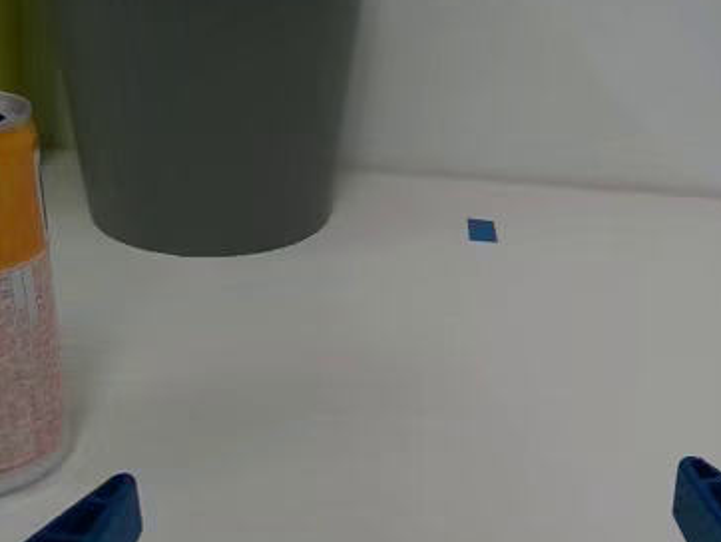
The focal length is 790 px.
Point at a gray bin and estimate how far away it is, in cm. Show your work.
Position in the image: (204, 24)
Opposite edges: (52, 20), (348, 55)
Span in the image = √((348 - 52)² + (55 - 20)²) = 298 px
True span ≈ 16.3 cm
Distance from the camera = focal length × true span / span in the image = 790 × 16.3 / 298 = 43.2 cm
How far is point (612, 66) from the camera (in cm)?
59.8
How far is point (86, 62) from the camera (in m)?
0.417
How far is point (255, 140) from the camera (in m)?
0.437
